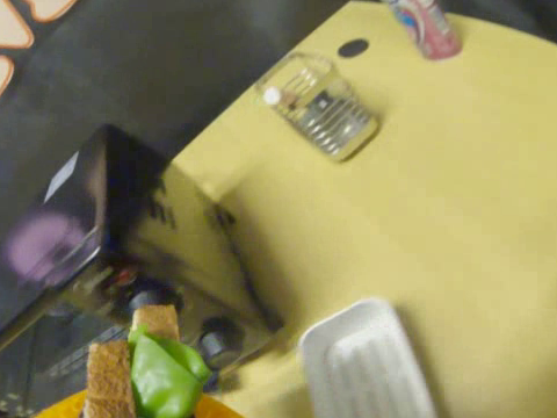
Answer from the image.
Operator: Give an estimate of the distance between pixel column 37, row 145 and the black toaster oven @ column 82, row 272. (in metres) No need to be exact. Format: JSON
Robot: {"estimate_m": 0.55}
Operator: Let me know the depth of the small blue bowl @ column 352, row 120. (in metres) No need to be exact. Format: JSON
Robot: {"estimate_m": null}
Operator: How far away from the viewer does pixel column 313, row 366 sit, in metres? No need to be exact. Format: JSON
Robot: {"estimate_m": 0.25}
